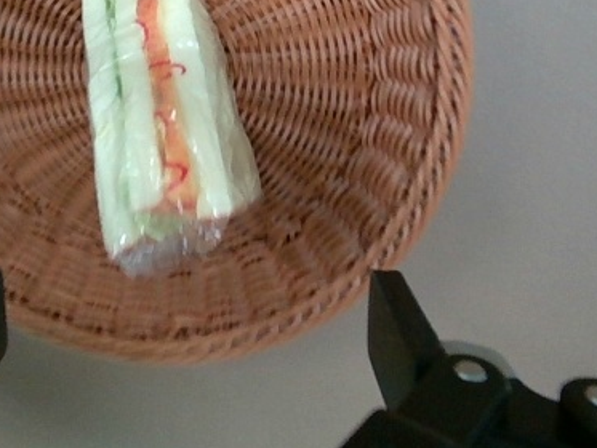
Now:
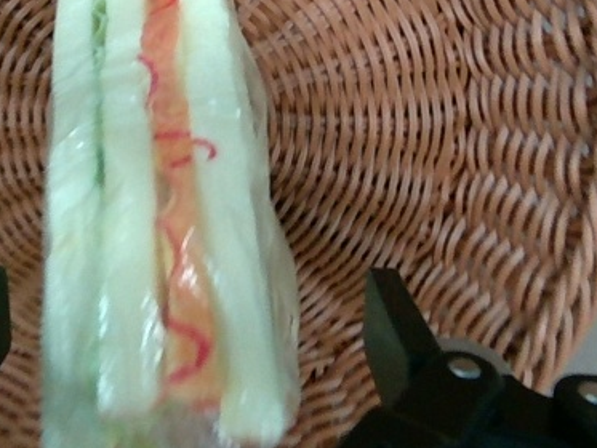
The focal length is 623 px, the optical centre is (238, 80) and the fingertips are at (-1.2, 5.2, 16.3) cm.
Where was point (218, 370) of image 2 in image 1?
[193, 182]
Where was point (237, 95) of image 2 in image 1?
[196, 35]
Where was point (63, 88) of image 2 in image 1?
[92, 46]
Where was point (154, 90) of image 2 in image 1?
[147, 38]
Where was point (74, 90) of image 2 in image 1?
[99, 45]
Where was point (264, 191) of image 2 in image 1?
[218, 93]
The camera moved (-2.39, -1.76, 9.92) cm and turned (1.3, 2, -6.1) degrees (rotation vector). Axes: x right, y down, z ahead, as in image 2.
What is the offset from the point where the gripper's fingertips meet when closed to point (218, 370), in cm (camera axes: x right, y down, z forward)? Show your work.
Match in image 1: (193, 182)
Lens distortion: small
Without the rotation = (193, 182) rotated by (-1.3, -2, 6.1) degrees = (159, 190)
Disparity in y = 190 − 370 = -180 px
Pixels from centre = 190 − 80 = 110 px
Depth = (focal length × move down − pixels from centre × move ahead) / disparity = (623 × (-1.76) − 110 × 9.92) / (-180) = (-1096.48 − 1091.2) / (-180) = -2187.68 / (-180) = 12.2 cm
Right of the camera = (x − centre x) × depth / focal length = (218 − 238) × 12.2 / 623 = -0.4 cm
Down from the camera = (y − centre y) × depth / focal length = (370 − 80) × 12.2 / 623 = 5.7 cm
From the fingertips = (right, down, depth) − fingertips = (-0.4, 5.7, 12.2) − (-1.2, 5.2, 16.3) = (0.8, 0.5, -4.1) cm
If I closed now, would that point be between the fingertips? maybe
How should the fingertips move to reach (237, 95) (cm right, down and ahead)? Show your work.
Match in image 1: (196, 35)
Lens distortion: small
Without the rotation = (196, 35) rotated by (-1.3, -2, 6.1) degrees = (178, 44)
Disparity in x = 178 − 237 = -59 px
Pixels from centre = 178 − 238 = -60 px
Depth = (focal length × move right − pixels from centre × move ahead) / disparity = (623 × (-2.39) − (-60) × 9.92) / (-59) = (-1488.97 − (-595.2)) / (-59) = -893.77 / (-59) = 15.1 cm
Right of the camera = (x − centre x) × depth / focal length = (237 − 238) × 15.1 / 623 = 0.0 cm
Down from the camera = (y − centre y) × depth / focal length = (95 − 80) × 15.1 / 623 = 0.4 cm
From the fingertips = (right, down, depth) − fingertips = (0.0, 0.4, 15.1) − (-1.2, 5.2, 16.3) = (1.2, -4.8, -1.2) cm
If I closed now, would that point be between the fingertips? no
